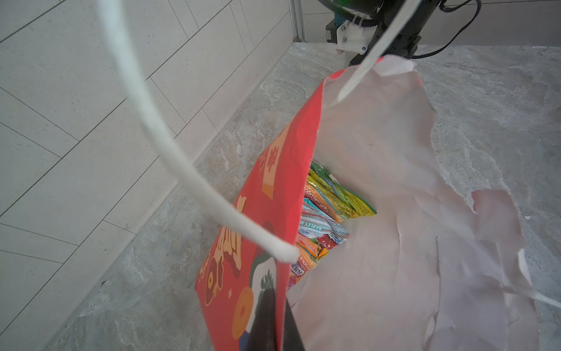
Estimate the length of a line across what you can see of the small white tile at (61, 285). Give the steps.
Physical size: about 8.0 cm
Edge pixels: (52, 277), (80, 302)
Size in the image = sqrt((80 - 52)^2 + (302 - 277)^2) = 38 px
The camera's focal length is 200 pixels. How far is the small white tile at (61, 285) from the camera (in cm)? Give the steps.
Depth = focal length * physical size / size in the image = 200 * 8.0 / 38 = 42.1 cm
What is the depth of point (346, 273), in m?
0.305
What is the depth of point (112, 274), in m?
0.429
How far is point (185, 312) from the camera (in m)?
0.343
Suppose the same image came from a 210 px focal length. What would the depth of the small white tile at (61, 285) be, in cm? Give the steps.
Depth = focal length * physical size / size in the image = 210 * 8.0 / 38 = 44.2 cm
